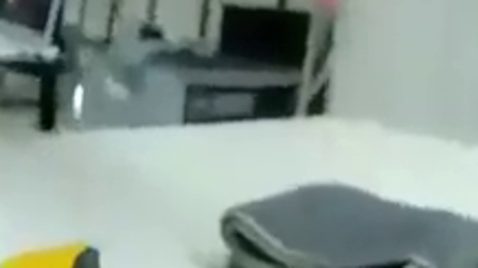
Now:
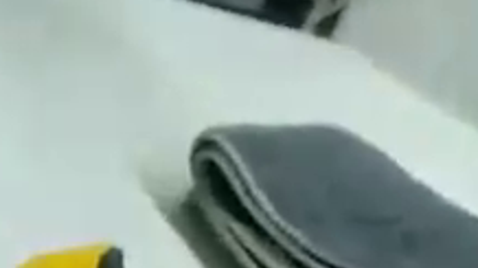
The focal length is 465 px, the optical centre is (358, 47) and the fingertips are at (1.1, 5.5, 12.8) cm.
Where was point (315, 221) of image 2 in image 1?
[314, 244]
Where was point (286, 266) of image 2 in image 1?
out of view
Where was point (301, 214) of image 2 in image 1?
[304, 242]
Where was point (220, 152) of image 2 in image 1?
[238, 222]
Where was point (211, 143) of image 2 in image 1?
[230, 219]
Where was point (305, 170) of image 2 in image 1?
[302, 214]
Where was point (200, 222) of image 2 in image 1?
out of view
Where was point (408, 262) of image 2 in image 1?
[383, 249]
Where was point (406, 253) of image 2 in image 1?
[381, 244]
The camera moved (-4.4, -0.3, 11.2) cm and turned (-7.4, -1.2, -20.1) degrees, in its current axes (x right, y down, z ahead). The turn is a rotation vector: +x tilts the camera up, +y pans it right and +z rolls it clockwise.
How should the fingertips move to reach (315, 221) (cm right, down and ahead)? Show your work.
Same point in image 1: (314, 244)
Lens distortion: too large to triangulate
Depth by eye ≈ 22.5 cm
Right of the camera ≈ -2.2 cm
Down from the camera ≈ 8.9 cm
Offset = (right, down, depth) - fingertips = (-2.2, 8.9, 22.5) - (1.1, 5.5, 12.8) = (-3.3, 3.4, 9.7) cm
If I closed now, would that point be between the fingertips? no
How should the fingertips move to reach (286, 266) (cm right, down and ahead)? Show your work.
Same point in image 1: out of view, so can't triangulate
Depth by eye ≈ 20.2 cm
Right of the camera ≈ -3.4 cm
Down from the camera ≈ 10.4 cm
Offset = (right, down, depth) - fingertips = (-3.4, 10.4, 20.2) - (1.1, 5.5, 12.8) = (-4.5, 4.9, 7.4) cm
If I closed now, would that point be between the fingertips? no
